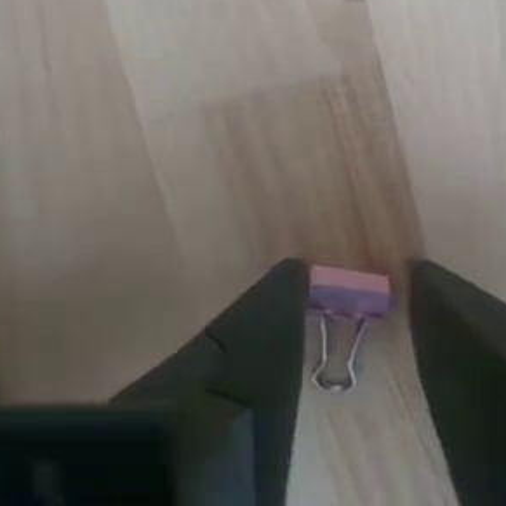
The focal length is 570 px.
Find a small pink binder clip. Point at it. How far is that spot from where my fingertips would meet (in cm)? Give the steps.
Where the fingertips would meet: pixel (371, 290), depth ≈ 10.9 cm
Small pink binder clip: pixel (348, 294), depth ≈ 10.3 cm
Ahead = object depth - fingertip depth = 10.3 - 10.9 = -0.6 cm
Right of the fingertips ≈ -0.5 cm
Down from the fingertips ≈ 0.0 cm
Distance = sqrt(ahead^2 + right^2 + down^2) = sqrt((-0.6)^2 + (-0.5)^2 + 0.0^2) = 0.8 cm
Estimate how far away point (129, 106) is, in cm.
10.3
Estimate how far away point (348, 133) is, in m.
0.103
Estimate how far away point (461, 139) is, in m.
0.103
